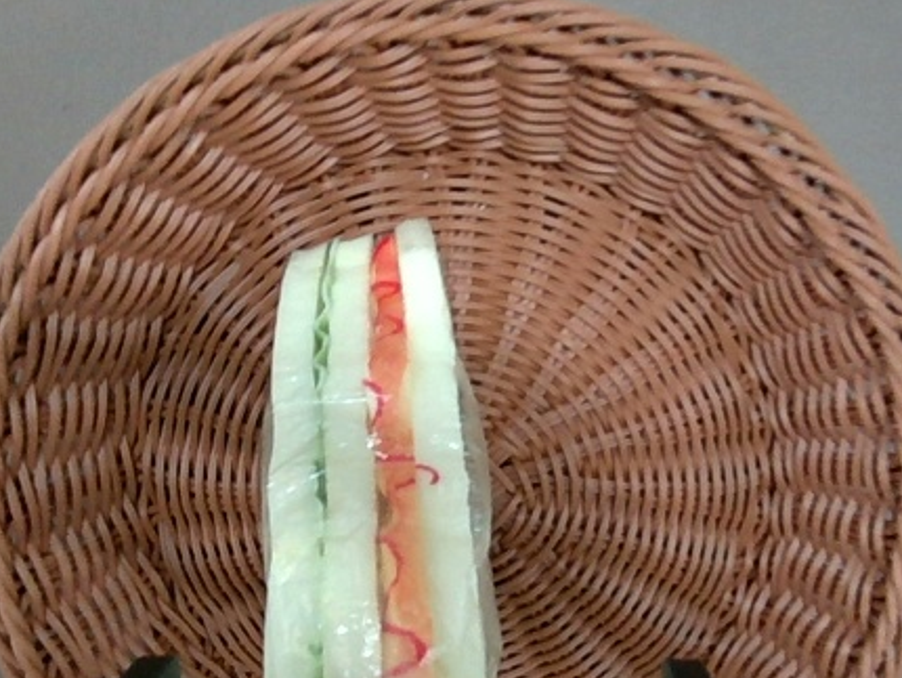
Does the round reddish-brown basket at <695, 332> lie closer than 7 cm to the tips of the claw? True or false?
false
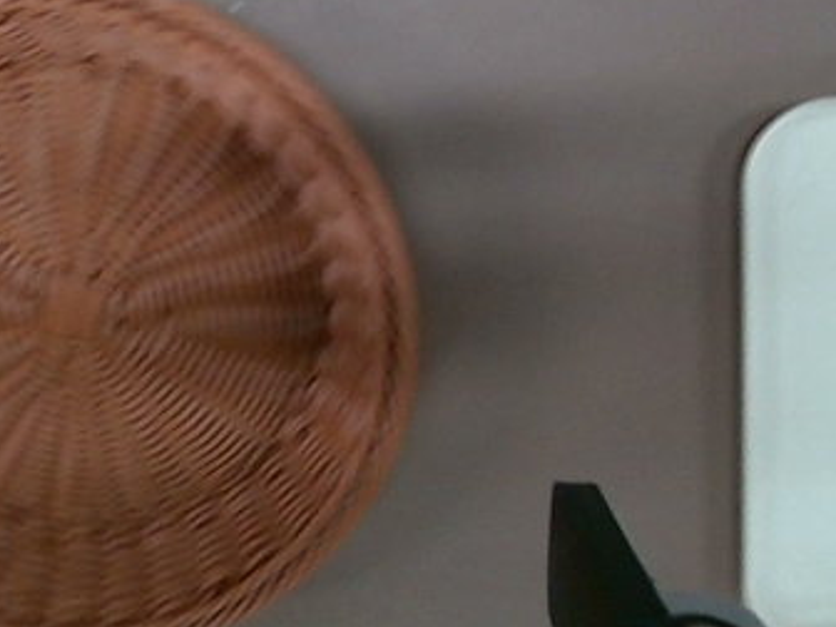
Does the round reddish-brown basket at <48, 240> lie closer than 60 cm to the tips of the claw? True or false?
true
